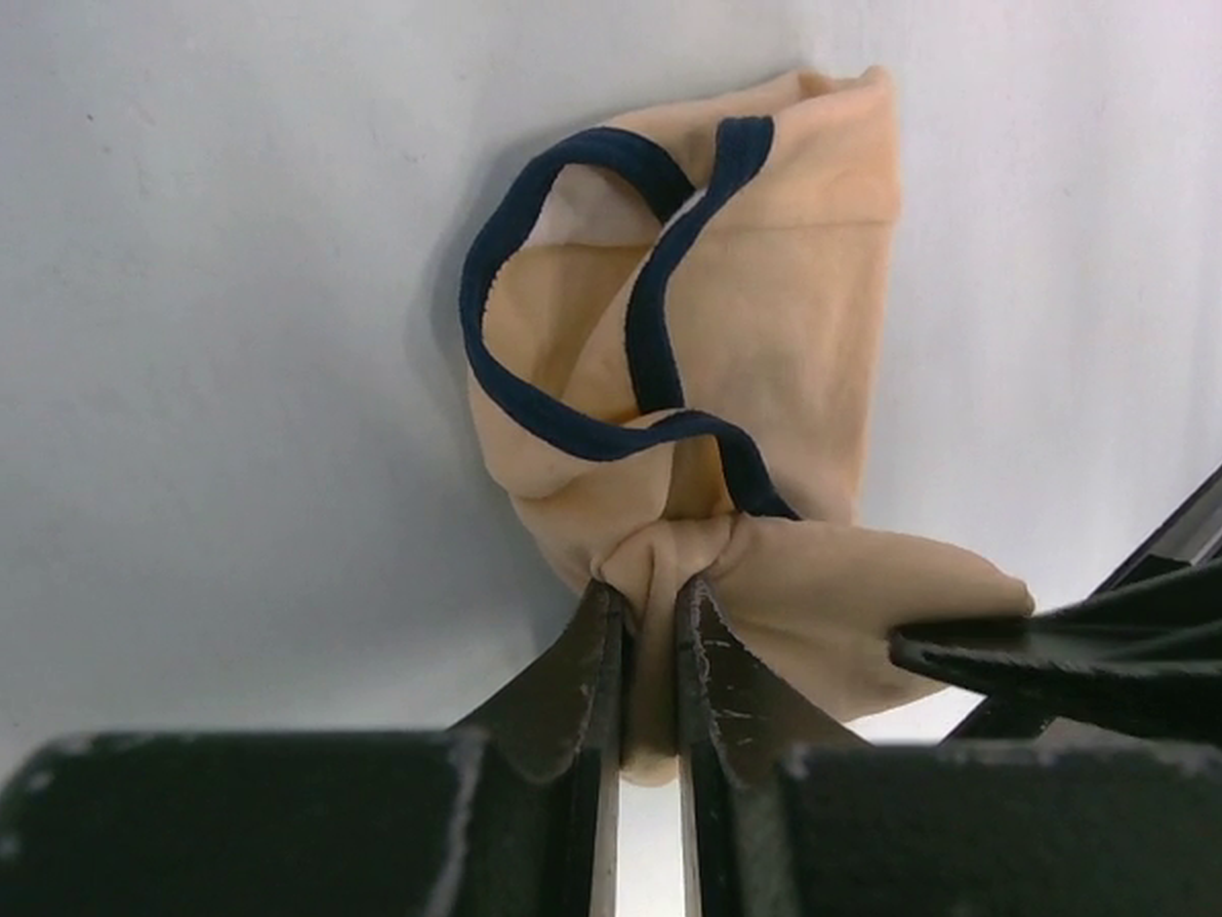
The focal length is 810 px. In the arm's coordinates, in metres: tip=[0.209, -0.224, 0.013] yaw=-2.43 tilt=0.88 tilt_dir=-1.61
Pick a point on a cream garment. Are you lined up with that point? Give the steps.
Cream garment: at (776, 308)
Spot straight below the gripper: (618, 572)
Offset right in the image ≈ 0.033 m
Offset up in the image ≈ 0.048 m
Image right, in the arm's axes = (cos(yaw), sin(yaw)) = (cos(-2.43), sin(-2.43)) = (-0.757, -0.653)
Image up, in the arm's axes = (-sin(yaw), cos(yaw)) = (0.653, -0.757)
Move = offset right * image right + offset up * image up = 0.033 * (-0.757, -0.653) + 0.048 * (0.653, -0.757) = (0.006, -0.058) m
Target = tip + move = (0.209, -0.224) + (0.006, -0.058) = (0.215, -0.282) m
Distance to move = sqrt(0.006^2 + (-0.058)^2) = 0.058 m
Lined up (within 0.02 m)? 0.058 >= 0.02, so no
